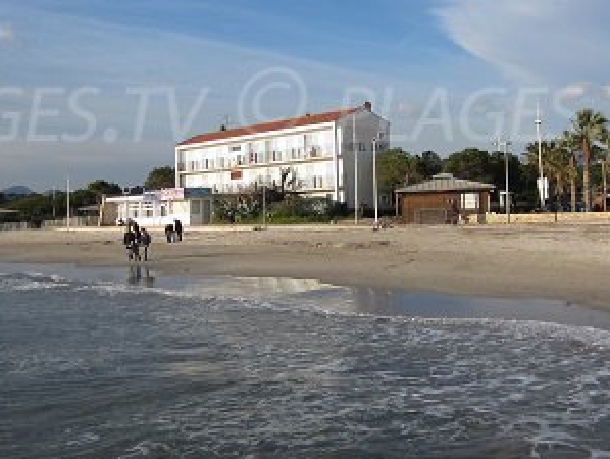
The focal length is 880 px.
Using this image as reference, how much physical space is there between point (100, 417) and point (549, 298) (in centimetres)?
1226

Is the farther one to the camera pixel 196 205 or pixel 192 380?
pixel 196 205

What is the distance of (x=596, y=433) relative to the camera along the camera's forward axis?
347 inches

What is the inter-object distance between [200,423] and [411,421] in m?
2.27

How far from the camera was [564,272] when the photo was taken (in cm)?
2356

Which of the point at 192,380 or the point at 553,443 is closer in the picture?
the point at 553,443

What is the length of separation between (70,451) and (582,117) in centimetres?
6156

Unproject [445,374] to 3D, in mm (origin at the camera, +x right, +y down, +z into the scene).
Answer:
(1936, 1974, 12198)

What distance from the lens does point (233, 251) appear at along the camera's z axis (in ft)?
136

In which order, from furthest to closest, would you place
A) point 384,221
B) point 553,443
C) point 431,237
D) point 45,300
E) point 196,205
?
point 196,205 > point 384,221 > point 431,237 > point 45,300 > point 553,443

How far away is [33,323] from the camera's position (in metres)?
19.7

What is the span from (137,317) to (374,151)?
192 feet

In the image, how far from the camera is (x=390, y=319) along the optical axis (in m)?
18.2

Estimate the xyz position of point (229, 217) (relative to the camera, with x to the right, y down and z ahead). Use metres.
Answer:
(-6.05, -1.03, 70.85)

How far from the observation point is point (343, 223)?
195ft

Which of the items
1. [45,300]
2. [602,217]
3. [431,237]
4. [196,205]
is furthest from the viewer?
[196,205]

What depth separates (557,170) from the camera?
72.8 m

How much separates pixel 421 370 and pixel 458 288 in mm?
10671

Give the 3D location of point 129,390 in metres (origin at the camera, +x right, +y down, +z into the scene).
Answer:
(-2.26, 2.07, 11.64)

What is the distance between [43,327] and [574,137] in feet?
179

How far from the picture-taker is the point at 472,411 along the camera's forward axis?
10.00 meters

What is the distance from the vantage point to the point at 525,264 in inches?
1031

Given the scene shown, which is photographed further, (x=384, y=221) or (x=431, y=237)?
(x=384, y=221)
